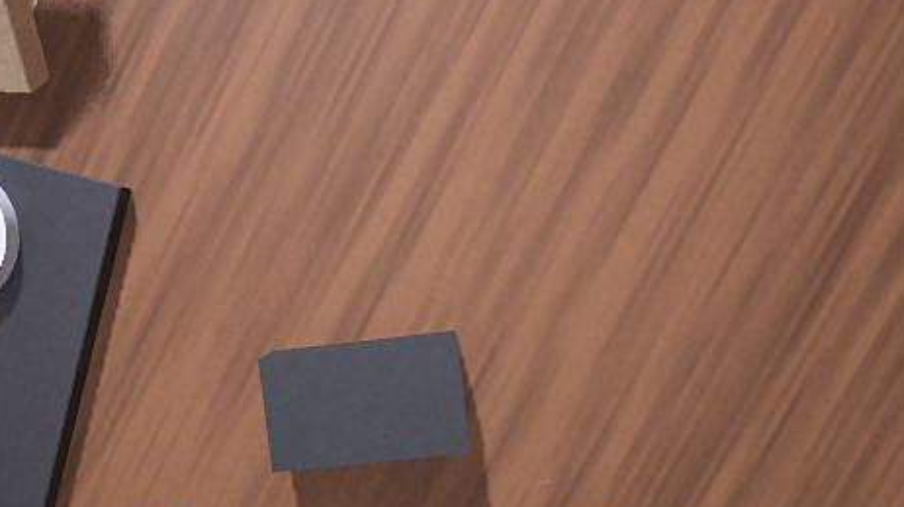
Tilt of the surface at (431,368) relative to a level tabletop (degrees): 0
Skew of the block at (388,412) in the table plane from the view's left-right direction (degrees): 7
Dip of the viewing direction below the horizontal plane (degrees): 89
